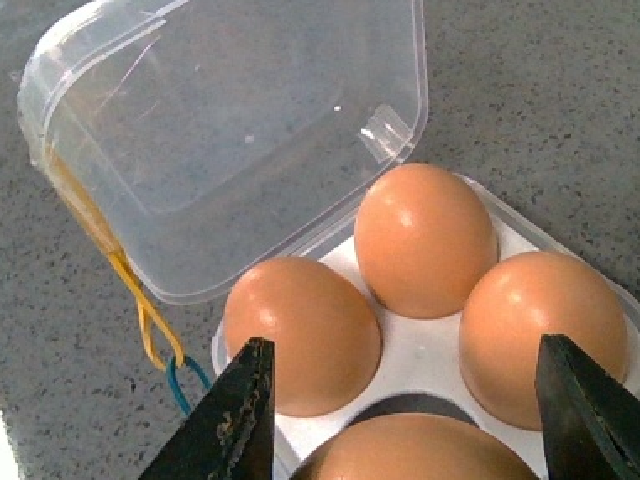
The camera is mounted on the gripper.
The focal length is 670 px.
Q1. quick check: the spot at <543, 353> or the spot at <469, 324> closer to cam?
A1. The spot at <543, 353>.

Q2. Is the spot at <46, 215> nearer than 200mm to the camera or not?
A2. No.

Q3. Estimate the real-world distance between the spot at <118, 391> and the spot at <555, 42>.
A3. About 233mm.

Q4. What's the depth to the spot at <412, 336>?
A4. About 184mm.

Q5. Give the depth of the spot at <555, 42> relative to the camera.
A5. About 293mm.

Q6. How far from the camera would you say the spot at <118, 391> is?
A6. About 236mm.

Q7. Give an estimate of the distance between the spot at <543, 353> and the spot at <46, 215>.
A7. About 270mm.

